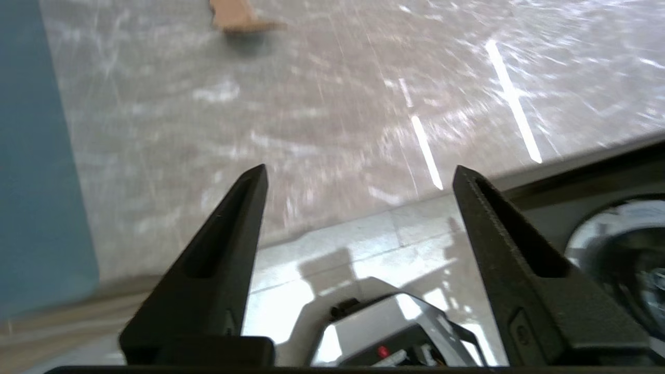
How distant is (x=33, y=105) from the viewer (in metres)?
0.280

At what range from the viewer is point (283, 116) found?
333 millimetres

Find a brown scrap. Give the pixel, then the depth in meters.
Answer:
(237, 15), 0.349 meters

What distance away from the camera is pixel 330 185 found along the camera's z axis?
327 mm

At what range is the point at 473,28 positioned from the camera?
0.418 metres

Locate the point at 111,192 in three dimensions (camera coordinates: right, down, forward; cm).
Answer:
(-18.2, 0.0, 27.9)

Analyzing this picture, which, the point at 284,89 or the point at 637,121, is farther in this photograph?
the point at 637,121

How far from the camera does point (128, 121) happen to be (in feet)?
0.972

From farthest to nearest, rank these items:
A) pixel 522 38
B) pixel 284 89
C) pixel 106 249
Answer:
pixel 522 38, pixel 284 89, pixel 106 249

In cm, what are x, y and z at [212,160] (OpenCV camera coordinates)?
(-10.7, -2.8, 30.6)

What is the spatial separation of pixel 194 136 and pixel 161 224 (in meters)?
0.084

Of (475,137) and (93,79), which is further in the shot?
(475,137)

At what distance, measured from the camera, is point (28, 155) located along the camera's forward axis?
0.886ft

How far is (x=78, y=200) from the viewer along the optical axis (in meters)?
0.271

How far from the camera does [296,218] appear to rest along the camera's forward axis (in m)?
0.311

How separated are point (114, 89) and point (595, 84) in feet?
1.857

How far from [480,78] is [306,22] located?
0.702 ft

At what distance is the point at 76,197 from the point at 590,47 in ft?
2.057
